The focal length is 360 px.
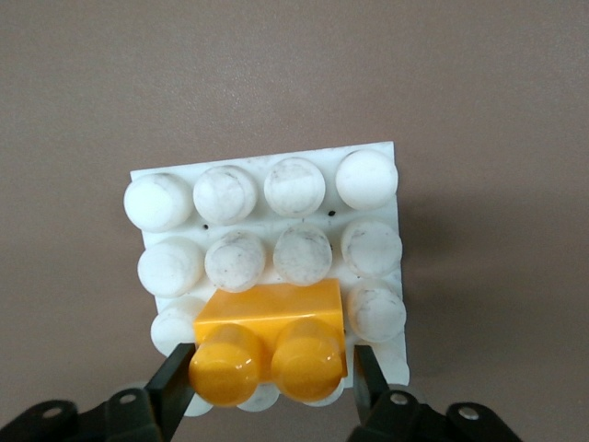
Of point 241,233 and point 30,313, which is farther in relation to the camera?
point 30,313

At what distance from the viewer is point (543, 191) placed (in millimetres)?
175

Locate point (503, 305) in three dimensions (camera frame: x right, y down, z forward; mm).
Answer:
(109, 42, 186)

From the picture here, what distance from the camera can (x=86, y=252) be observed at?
0.188 metres

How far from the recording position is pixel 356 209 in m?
0.164

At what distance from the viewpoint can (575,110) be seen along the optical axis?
16.7 cm

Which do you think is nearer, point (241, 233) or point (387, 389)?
point (387, 389)

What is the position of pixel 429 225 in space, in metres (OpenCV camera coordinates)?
(0.067, 0.000, 0.180)

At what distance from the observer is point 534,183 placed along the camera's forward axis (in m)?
0.174

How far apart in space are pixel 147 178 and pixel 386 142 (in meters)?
0.112

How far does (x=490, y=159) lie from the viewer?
0.173 m

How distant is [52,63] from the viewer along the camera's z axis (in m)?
0.170

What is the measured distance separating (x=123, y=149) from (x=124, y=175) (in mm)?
13

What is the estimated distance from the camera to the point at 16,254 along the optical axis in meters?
0.189

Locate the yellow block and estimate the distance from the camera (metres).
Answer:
(270, 318), 0.145 metres

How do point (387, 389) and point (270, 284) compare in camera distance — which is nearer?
point (387, 389)

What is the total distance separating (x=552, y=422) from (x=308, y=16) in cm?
25.0

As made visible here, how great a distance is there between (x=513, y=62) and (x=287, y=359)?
166mm
